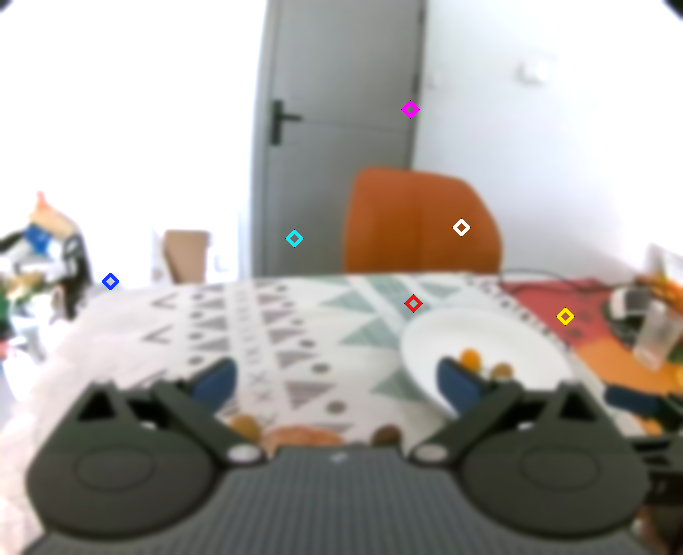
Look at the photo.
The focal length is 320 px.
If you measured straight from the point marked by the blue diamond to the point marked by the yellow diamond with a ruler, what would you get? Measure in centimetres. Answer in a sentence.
The actual distance between the point marked by the blue diamond and the point marked by the yellow diamond is close to 186 cm.
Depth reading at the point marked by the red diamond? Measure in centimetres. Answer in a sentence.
The distance between the lens and the point marked by the red diamond is 45 cm.
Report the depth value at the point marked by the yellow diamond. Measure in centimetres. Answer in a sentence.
The distance from the camera to the point marked by the yellow diamond comes out to 47 cm.
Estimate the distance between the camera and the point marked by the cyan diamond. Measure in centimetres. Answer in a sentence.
The distance from the camera to the point marked by the cyan diamond is 169 cm.
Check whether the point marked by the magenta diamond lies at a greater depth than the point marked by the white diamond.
yes
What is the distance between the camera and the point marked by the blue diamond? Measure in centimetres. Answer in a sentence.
The range from the camera to the point marked by the blue diamond is 137 cm.
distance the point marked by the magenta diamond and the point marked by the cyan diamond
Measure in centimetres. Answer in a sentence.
The Euclidean distance from the point marked by the magenta diamond to the point marked by the cyan diamond measures 98 cm.
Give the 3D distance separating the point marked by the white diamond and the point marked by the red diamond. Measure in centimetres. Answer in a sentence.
The actual distance between the point marked by the white diamond and the point marked by the red diamond is close to 47 cm.
